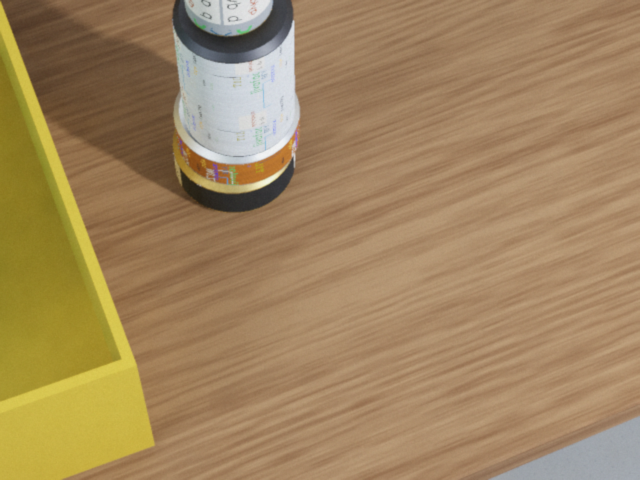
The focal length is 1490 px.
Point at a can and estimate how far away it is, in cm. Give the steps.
Position in the image: (237, 82)
Edges: (179, 78), (293, 77)
Apparent size = √((293 - 179)² + (78 - 77)²) = 114 px
Real size ≈ 7.2 cm
Depth = focal length · real size / apparent size = 1490 · 7.2 / 114 = 94.1 cm
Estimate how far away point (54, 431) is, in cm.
87.9
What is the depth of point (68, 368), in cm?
97.6
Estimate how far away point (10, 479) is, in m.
0.911
